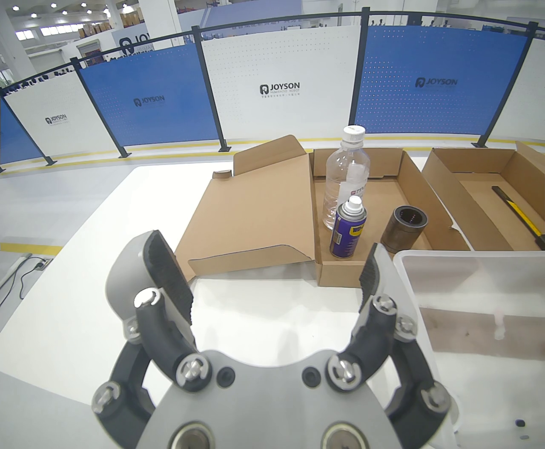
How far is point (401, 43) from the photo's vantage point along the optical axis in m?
1.618

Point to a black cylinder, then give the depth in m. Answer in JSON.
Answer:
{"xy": [404, 227], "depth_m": 0.307}

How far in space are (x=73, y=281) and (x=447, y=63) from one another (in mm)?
2872

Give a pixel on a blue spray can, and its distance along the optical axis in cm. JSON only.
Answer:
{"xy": [350, 230], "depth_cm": 30.1}

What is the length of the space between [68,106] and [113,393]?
3.869 meters

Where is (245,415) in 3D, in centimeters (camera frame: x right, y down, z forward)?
(-0.6, 4.9, 5.2)

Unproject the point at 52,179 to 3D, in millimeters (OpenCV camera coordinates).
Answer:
(-2971, -737, 2595)

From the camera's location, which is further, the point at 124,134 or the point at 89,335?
the point at 124,134

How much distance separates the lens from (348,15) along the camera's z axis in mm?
1619

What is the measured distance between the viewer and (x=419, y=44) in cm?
159.4

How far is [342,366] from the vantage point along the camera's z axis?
0.059 m

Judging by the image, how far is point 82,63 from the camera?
2108 millimetres

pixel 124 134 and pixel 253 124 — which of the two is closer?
pixel 253 124

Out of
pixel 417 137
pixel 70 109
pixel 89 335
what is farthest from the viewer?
pixel 70 109

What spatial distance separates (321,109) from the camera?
6.971ft

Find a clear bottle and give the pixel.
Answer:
(348, 178)

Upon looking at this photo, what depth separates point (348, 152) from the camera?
29.5cm

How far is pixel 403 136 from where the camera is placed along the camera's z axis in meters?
2.226

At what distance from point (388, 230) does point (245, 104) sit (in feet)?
7.770

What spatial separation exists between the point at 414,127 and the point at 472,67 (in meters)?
0.682
